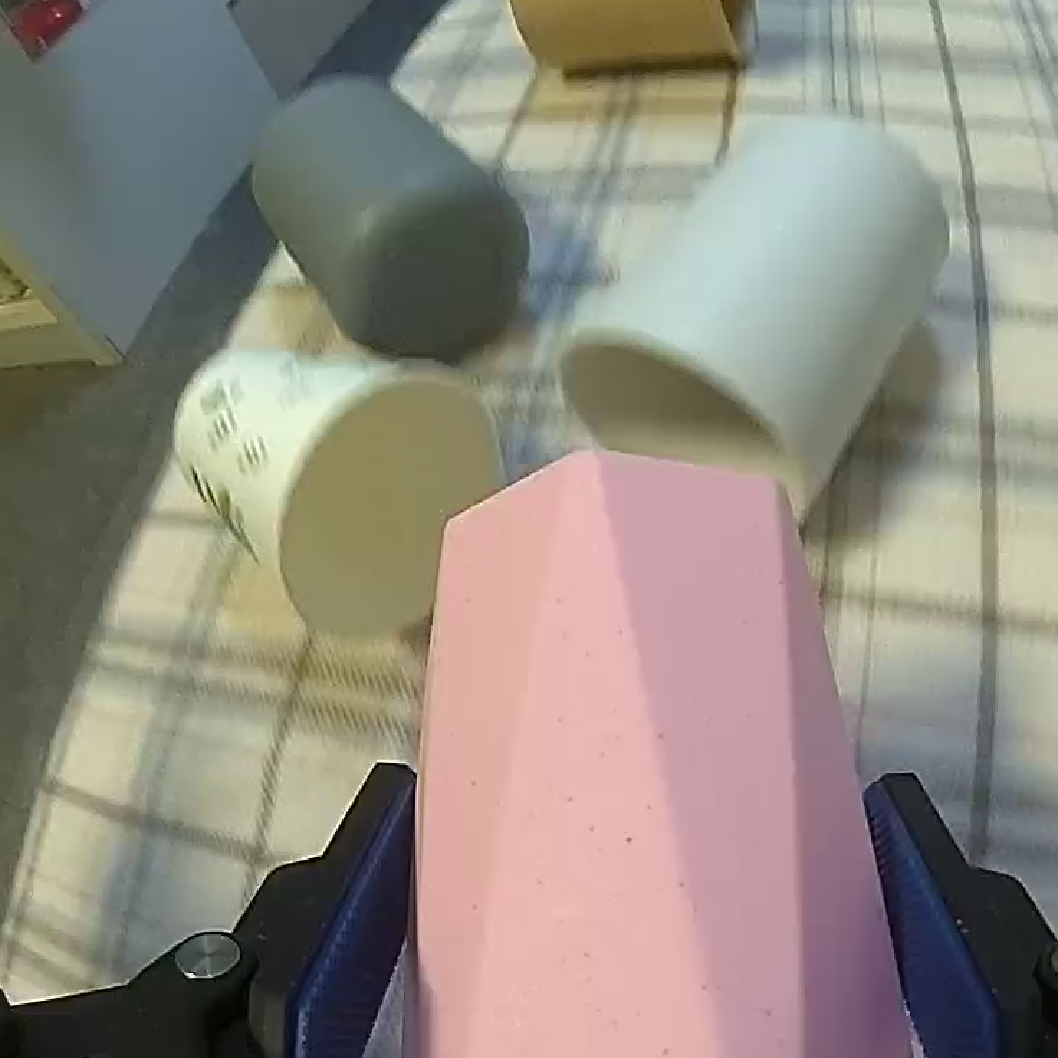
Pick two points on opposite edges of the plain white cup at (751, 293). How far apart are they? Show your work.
Actual size ≈ 6.3 cm
Edges: (658, 241), (885, 369)
Size in pixels = √((885 - 658)² + (369 - 241)²) = 261 px
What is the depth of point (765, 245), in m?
0.195
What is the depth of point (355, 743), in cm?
22.8
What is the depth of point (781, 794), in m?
0.092
